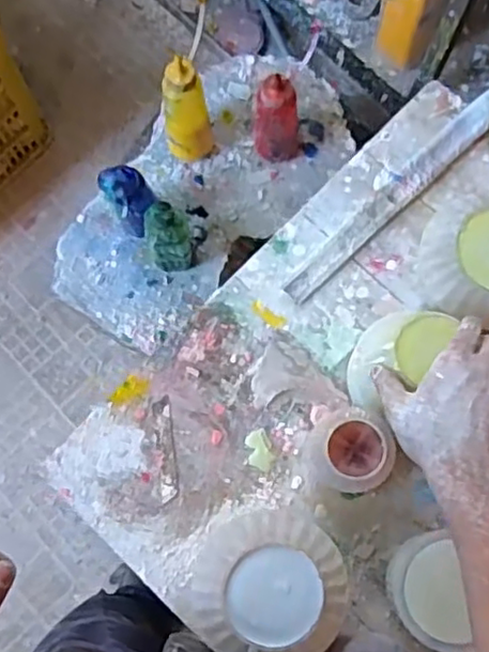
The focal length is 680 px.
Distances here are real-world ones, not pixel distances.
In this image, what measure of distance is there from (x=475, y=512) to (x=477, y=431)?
0.225ft

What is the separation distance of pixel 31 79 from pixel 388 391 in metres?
1.356

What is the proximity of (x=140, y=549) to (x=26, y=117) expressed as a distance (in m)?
1.088

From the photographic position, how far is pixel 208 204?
112.4cm

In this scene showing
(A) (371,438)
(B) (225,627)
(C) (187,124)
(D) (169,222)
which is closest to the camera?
(B) (225,627)

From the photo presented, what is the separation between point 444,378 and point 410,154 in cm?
31.6

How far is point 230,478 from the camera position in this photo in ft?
2.145

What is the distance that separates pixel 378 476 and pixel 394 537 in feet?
0.300

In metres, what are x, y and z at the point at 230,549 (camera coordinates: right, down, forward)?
(-0.012, 0.185, 0.541)

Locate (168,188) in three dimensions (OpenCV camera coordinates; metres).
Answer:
(-0.125, -0.219, 1.122)

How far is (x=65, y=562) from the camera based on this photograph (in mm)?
1329

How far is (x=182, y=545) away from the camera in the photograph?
63.6 centimetres

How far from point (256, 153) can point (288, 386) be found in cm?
57.8

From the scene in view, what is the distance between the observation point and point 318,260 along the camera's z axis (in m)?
0.704

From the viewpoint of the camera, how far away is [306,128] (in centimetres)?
114.5

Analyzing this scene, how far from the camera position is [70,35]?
1.626 metres

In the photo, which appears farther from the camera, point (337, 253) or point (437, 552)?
point (337, 253)

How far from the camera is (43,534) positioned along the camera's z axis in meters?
1.336

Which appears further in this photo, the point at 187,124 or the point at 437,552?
the point at 187,124

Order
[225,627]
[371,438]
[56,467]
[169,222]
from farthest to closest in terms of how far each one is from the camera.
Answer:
1. [169,222]
2. [56,467]
3. [371,438]
4. [225,627]

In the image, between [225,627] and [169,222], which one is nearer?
[225,627]

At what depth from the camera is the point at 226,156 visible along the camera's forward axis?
1.139 metres

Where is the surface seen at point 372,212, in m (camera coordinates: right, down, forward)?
(0.133, -0.115, 0.712)
